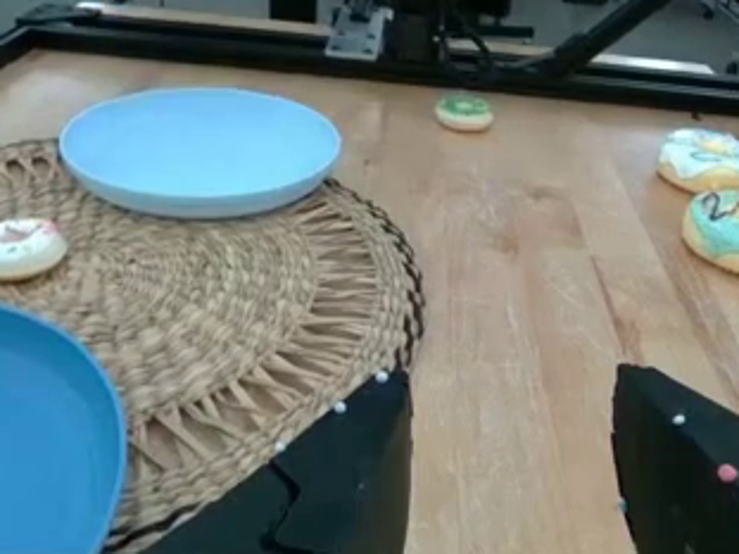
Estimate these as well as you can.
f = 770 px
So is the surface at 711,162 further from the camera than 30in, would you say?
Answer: nope
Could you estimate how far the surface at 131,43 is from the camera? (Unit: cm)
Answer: 74.1cm
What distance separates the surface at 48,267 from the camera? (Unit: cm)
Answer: 41.9cm
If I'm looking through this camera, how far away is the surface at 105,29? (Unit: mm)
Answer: 761mm
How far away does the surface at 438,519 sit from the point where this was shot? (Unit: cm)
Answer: 30.8cm
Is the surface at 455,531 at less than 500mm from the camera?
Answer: yep
